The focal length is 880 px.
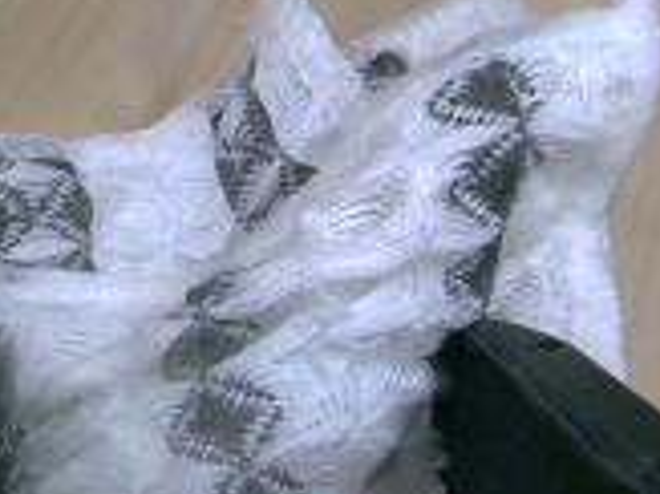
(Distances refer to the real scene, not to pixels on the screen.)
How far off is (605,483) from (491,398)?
0.018 metres

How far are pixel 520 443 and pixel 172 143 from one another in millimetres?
62

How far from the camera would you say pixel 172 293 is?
0.341 ft

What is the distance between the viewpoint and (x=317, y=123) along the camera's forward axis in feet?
0.364

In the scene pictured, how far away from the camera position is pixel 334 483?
3.56 inches

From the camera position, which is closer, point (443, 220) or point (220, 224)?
point (443, 220)

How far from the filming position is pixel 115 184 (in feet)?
0.375

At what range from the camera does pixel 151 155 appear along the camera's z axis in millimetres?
119

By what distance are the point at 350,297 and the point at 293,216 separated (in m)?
0.011

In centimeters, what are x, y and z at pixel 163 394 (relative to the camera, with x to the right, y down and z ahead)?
(-1.8, 1.6, 9.3)

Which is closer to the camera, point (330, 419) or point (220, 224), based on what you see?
point (330, 419)

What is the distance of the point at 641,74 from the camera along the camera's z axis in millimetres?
97

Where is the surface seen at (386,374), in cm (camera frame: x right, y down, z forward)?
(0.6, 1.3, 9.4)

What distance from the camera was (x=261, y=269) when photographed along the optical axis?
0.095 metres

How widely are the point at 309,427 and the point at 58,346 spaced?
0.101ft

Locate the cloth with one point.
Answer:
(228, 249)

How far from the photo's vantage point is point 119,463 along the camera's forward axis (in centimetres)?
9.0
